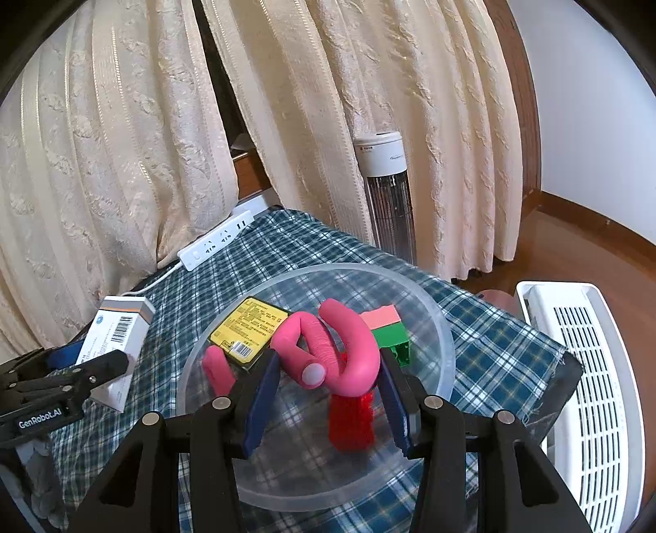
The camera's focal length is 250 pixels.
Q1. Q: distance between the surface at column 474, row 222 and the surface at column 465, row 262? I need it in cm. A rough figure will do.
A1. 21 centimeters

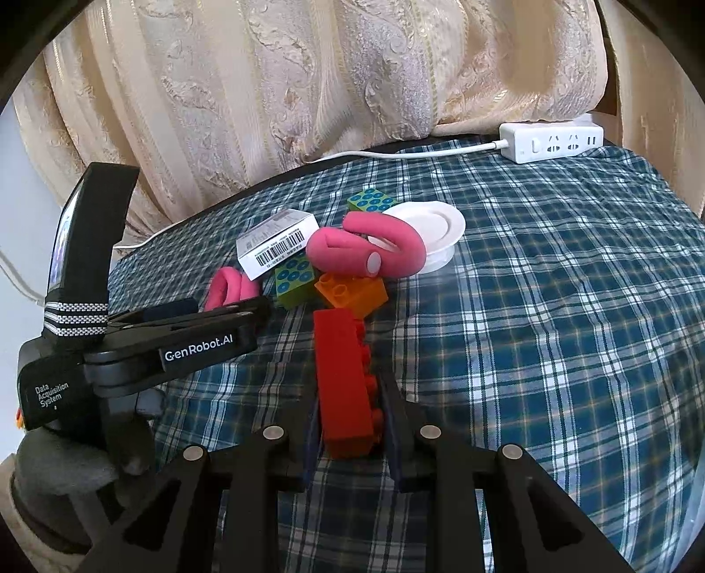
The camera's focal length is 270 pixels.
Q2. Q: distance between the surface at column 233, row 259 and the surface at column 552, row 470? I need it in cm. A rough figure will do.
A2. 31 centimeters

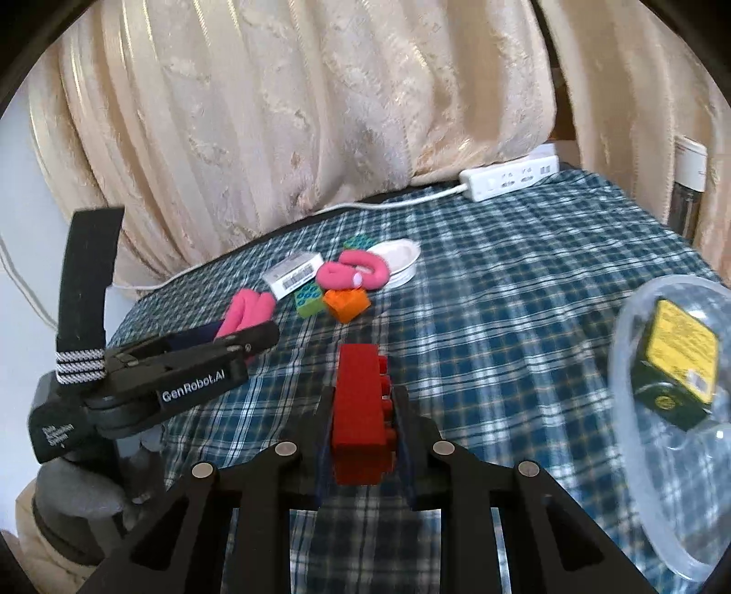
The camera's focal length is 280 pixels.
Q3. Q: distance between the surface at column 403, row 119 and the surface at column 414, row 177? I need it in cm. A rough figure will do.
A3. 11 centimeters

